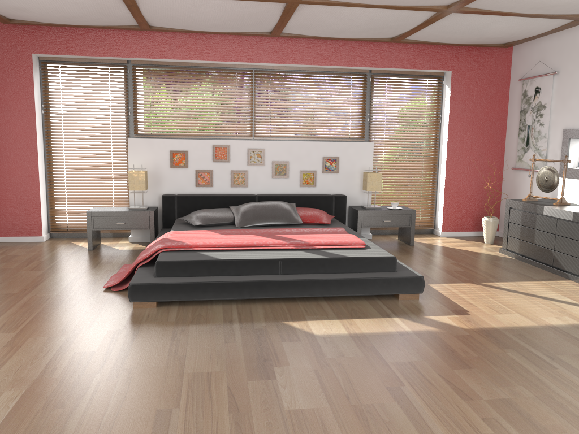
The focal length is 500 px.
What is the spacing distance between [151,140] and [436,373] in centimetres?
425

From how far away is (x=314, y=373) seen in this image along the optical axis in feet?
8.51

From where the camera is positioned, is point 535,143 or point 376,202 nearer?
point 535,143

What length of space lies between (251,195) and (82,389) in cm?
363

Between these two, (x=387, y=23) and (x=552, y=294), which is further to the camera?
(x=387, y=23)

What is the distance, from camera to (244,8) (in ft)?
14.6

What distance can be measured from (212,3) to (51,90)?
2.57 meters

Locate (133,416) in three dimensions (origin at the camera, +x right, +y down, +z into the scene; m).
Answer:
(-0.67, 0.86, 2.16)

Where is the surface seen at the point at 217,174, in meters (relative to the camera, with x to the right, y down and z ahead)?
(-0.84, -0.50, 5.90)

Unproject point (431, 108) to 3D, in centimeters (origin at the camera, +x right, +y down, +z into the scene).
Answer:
(183, -140, 647)

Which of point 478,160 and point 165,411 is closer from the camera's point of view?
point 165,411

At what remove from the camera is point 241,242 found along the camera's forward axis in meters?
4.14

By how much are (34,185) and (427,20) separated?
4583mm

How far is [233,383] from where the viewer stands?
2465mm

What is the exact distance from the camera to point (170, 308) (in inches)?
140

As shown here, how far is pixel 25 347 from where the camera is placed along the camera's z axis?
9.36ft

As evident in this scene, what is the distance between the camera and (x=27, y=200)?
18.8 feet

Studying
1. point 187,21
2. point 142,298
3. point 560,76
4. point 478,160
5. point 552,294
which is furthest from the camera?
point 478,160

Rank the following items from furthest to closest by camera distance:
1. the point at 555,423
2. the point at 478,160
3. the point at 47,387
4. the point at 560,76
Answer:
the point at 478,160, the point at 560,76, the point at 47,387, the point at 555,423

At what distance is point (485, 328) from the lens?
10.8 feet

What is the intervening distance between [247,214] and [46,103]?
275 centimetres

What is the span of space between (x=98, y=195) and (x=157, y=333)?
339cm

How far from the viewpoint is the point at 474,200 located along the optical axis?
6.54m
